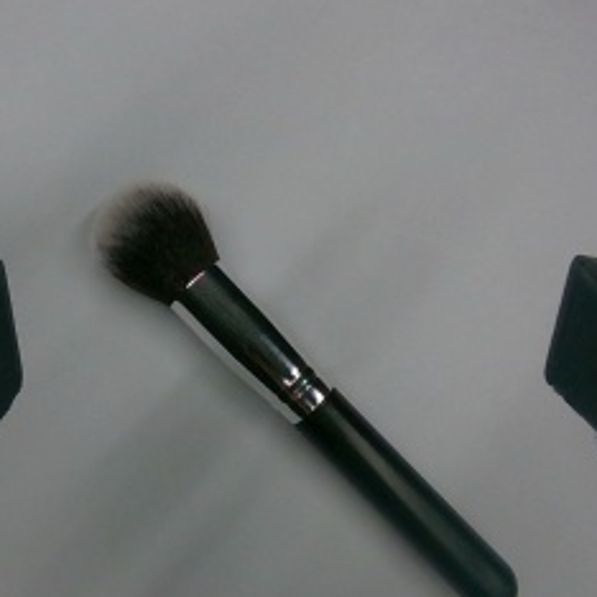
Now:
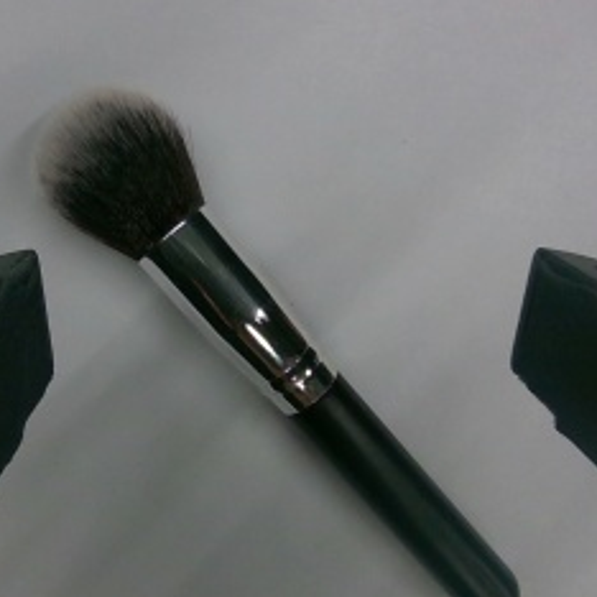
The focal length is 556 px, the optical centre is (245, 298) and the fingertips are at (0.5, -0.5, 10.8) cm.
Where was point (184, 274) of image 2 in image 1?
[206, 312]
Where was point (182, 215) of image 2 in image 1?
[202, 268]
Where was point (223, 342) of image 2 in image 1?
[238, 365]
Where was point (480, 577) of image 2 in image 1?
[484, 573]
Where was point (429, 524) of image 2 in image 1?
[433, 524]
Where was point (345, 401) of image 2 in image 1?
[342, 411]
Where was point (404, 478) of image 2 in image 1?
[400, 477]
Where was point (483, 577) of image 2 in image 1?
[486, 573]
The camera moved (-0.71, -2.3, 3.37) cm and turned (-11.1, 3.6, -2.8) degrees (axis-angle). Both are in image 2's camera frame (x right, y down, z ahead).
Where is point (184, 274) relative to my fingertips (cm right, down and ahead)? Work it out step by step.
In image 1: (206, 312)
Lens distortion: small
Corrected for the turn = (206, 312) rotated by (11.1, -3.6, 2.8) degrees = (172, 200)
Shift in y = 200 - 274 = -74 px
Pixels from centre = 200 - 298 = -98 px
Depth = (focal length * move down - pixels from centre * move ahead) / shift = (556 * (-2.3) - (-98) * 3.37) / (-74) = (-1278.8 - (-330.26)) / (-74) = -948.54 / (-74) = 12.8 cm
Right of the camera = (x - centre x) * depth / focal length = (184 - 245) * 12.8 / 556 = -1.4 cm
Down from the camera = (y - centre y) * depth / focal length = (274 - 298) * 12.8 / 556 = -0.6 cm
From the fingertips = (right, down, depth) - fingertips = (-1.4, -0.6, 12.8) - (0.5, -0.5, 10.8) = (-1.9, -0.1, 2.0) cm
Between the fingers? no
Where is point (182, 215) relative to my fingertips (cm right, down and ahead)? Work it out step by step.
In image 1: (202, 268)
Lens distortion: small
Corrected for the turn = (202, 268) rotated by (11.1, -3.6, 2.8) degrees = (169, 154)
Shift in y = 154 - 215 = -61 px
Pixels from centre = 154 - 298 = -144 px
Depth = (focal length * move down - pixels from centre * move ahead) / shift = (556 * (-2.3) - (-144) * 3.37) / (-61) = (-1278.8 - (-485.28)) / (-61) = -793.52 / (-61) = 13.0 cm
Right of the camera = (x - centre x) * depth / focal length = (182 - 245) * 13.0 / 556 = -1.5 cm
Down from the camera = (y - centre y) * depth / focal length = (215 - 298) * 13.0 / 556 = -1.9 cm
From the fingertips = (right, down, depth) - fingertips = (-1.5, -1.9, 13.0) - (0.5, -0.5, 10.8) = (-2.0, -1.4, 2.2) cm
Between the fingers? no
